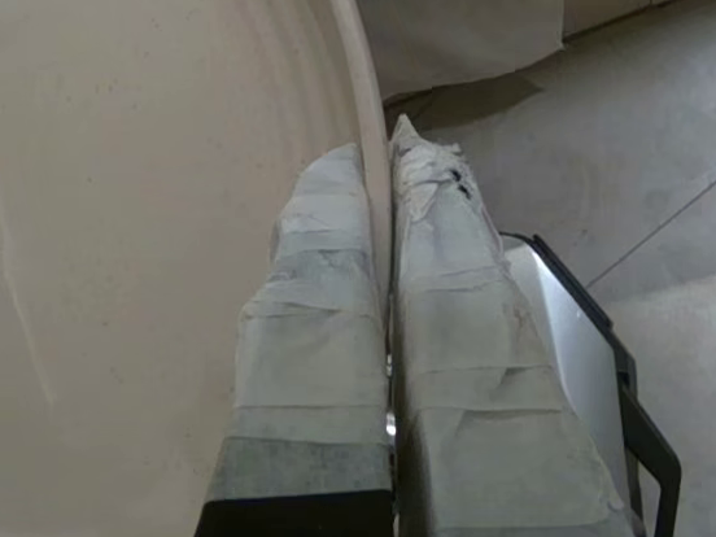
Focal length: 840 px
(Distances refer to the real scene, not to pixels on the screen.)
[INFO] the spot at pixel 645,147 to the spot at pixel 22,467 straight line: 1.023 meters
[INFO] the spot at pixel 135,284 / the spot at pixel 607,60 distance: 1.035 meters
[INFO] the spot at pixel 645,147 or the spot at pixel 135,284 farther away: the spot at pixel 645,147
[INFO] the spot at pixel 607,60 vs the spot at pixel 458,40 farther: the spot at pixel 607,60
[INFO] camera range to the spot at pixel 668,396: 1.083 meters
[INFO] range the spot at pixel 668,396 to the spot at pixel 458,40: 0.535 meters
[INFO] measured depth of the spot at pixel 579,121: 1.112 meters
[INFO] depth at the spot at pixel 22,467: 0.180 meters
